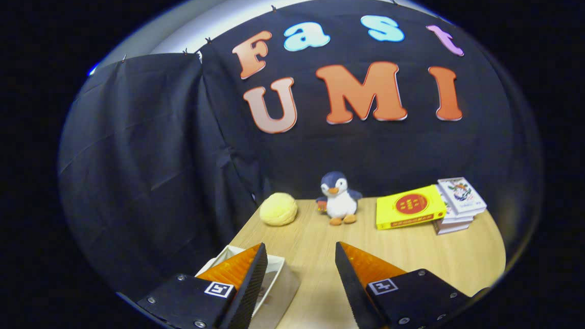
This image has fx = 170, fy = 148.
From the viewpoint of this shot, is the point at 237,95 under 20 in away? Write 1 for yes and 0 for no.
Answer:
0
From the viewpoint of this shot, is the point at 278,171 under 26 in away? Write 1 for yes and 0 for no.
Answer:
0
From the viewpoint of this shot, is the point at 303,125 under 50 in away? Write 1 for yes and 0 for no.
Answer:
1
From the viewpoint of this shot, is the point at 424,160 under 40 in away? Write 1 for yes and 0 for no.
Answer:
1
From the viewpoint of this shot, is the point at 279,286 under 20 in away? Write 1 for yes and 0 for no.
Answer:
1
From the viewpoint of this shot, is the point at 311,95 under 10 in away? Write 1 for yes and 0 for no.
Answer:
0
